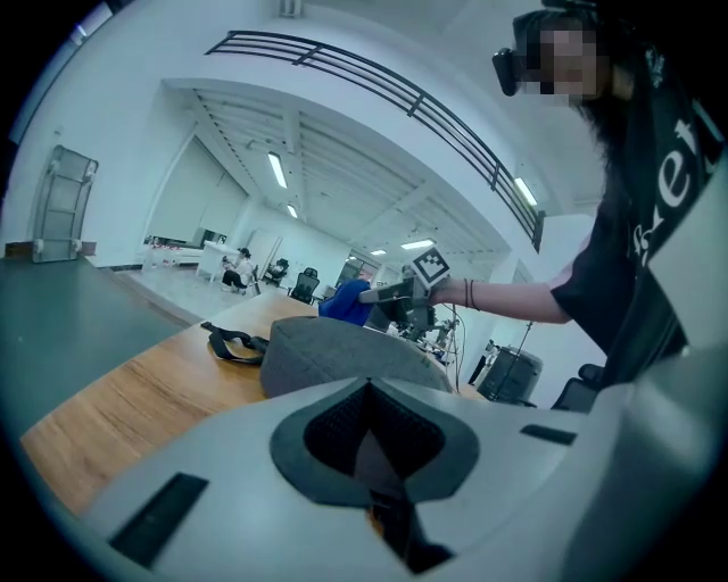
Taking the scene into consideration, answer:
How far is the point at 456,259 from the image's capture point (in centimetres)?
378.7

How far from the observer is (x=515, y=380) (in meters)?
1.574

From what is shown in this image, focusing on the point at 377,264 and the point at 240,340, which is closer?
the point at 240,340

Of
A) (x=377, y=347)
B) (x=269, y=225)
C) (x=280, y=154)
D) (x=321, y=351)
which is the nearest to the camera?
(x=321, y=351)

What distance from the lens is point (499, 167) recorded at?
2065mm

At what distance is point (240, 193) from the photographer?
4354mm

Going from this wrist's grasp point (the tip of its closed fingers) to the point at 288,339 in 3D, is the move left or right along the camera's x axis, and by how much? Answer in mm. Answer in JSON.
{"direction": "left", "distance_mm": 119}

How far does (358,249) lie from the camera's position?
5.158 meters

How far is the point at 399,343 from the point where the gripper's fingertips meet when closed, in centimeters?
17.6

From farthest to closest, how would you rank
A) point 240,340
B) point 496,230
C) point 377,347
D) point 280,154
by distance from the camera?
point 280,154
point 496,230
point 240,340
point 377,347

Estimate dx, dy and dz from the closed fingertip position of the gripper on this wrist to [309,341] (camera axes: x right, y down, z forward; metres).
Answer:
(-0.086, 0.015, 0.117)

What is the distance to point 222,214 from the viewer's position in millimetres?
3972

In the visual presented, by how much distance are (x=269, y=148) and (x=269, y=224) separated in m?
2.911

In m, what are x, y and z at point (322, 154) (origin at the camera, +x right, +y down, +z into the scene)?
(-0.692, -2.185, 2.241)

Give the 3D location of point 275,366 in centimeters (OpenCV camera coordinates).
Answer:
(-12.8, 10.5, 21.5)

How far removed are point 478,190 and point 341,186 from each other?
8.140 ft

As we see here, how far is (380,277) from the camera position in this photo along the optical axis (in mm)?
5024

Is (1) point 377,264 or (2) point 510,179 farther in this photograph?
(1) point 377,264

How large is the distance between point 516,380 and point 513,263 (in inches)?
66.27

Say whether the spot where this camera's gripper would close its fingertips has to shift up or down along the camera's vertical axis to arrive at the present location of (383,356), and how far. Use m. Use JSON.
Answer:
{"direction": "down", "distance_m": 0.034}

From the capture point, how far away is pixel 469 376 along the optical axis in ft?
7.108

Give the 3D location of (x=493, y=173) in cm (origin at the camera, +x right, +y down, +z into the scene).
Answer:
(199.1, -187.6, 201.9)

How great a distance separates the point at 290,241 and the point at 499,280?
5.533m

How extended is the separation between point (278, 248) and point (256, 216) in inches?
51.98

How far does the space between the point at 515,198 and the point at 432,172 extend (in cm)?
208.8

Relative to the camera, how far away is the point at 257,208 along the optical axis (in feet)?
15.507

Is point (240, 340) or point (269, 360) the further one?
point (240, 340)
